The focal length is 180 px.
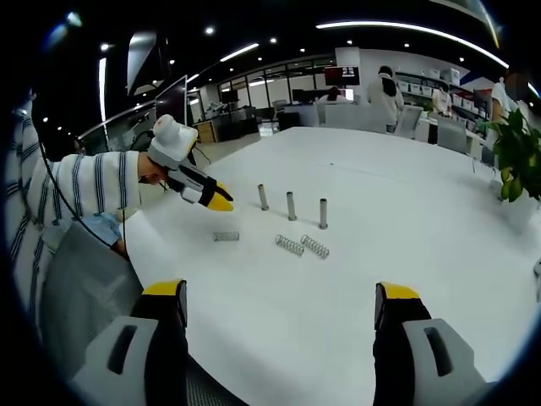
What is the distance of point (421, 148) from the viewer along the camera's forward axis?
64.1 centimetres

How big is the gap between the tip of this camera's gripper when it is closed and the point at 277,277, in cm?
12.6

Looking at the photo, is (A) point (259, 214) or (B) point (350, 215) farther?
(A) point (259, 214)

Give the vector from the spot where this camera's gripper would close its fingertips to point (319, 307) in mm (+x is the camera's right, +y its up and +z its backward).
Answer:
(48, -65, -70)

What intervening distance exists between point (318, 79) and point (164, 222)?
5705 millimetres

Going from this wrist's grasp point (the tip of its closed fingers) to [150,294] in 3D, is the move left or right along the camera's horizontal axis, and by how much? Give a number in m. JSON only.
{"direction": "left", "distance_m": 0.073}

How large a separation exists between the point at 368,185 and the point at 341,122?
0.91m

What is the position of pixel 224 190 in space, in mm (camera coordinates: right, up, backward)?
(-102, 30, -333)

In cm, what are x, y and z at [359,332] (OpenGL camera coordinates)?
(9.6, -14.8, -15.5)

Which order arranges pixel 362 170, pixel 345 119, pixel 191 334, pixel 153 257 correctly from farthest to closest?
pixel 345 119, pixel 362 170, pixel 153 257, pixel 191 334

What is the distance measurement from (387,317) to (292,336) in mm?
146

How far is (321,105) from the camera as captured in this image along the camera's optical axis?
5.822ft

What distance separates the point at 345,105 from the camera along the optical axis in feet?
3.49

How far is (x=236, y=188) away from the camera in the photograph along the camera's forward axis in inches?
19.49

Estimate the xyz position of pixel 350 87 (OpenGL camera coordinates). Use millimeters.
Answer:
(1347, 2206, -2586)

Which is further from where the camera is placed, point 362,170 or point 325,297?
point 362,170

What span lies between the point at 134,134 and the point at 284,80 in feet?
16.72

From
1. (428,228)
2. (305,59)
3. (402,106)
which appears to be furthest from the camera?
(305,59)

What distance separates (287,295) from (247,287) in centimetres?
6.0

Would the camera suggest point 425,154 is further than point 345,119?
No

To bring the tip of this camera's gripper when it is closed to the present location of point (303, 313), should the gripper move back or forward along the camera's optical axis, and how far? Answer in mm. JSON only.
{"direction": "forward", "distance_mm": 67}

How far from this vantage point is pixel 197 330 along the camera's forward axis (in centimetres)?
17.9

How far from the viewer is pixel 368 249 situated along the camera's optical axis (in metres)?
0.26

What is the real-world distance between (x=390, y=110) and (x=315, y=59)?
3893mm

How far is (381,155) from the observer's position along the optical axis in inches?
23.01

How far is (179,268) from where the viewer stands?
0.893ft

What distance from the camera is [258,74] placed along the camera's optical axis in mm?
4723
